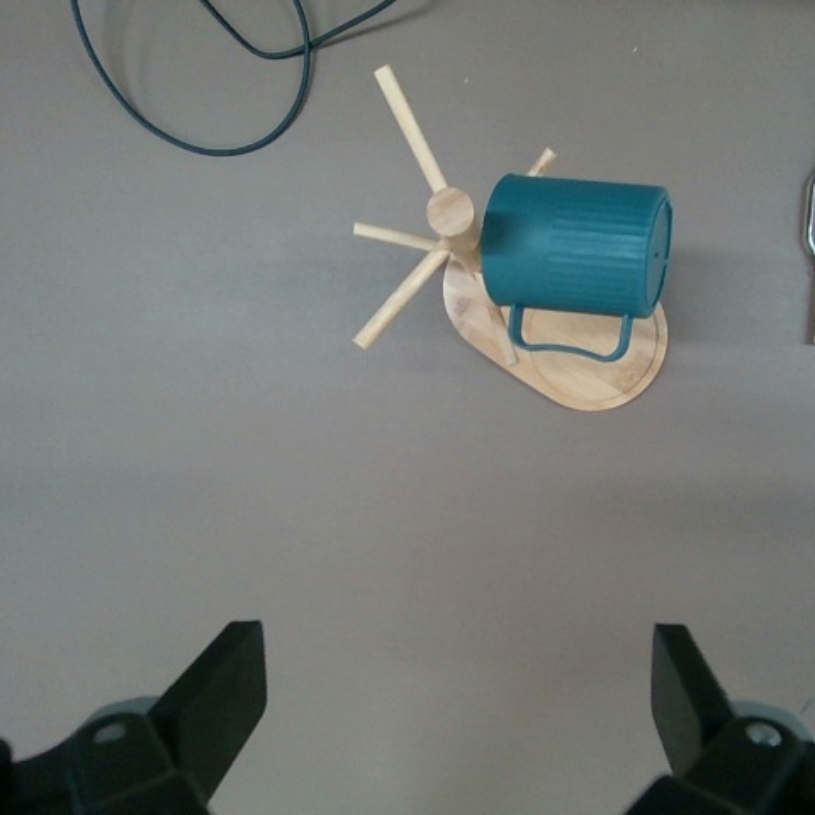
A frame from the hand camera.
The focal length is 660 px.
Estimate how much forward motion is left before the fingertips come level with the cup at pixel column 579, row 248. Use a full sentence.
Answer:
The forward distance from the fingertips along the approach axis to the cup at pixel column 579, row 248 is 21.3 centimeters.
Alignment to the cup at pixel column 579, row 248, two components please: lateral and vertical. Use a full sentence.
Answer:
To aim the arm at the cup at pixel column 579, row 248, jog it 5.4 centimeters right and 13.6 centimeters up.
